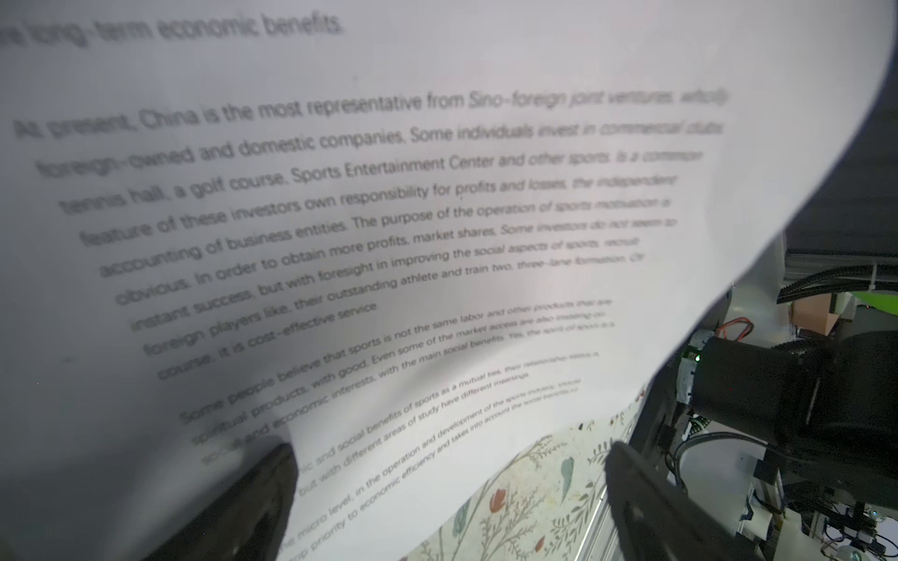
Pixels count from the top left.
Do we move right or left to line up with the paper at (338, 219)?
left
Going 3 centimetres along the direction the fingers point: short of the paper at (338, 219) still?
no
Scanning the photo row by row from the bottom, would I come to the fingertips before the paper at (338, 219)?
yes
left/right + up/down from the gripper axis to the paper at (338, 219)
left by 2.7 centimetres, up by 6.5 centimetres
